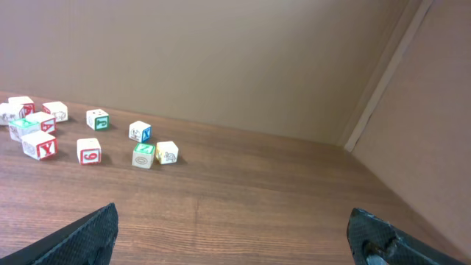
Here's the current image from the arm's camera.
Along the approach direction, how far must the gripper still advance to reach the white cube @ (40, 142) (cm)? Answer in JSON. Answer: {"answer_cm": 24.2}
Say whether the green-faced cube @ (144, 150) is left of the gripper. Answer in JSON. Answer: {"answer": true}
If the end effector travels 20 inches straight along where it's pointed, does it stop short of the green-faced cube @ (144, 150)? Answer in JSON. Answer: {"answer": false}
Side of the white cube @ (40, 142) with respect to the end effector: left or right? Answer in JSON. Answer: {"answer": "left"}
